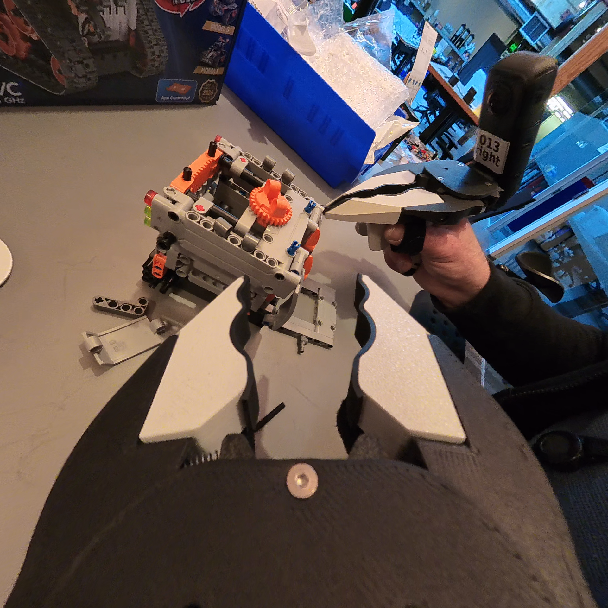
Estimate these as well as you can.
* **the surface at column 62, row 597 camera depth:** 1.4 in
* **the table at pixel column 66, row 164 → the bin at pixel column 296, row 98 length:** 11.6 in
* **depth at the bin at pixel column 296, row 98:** 14.1 in
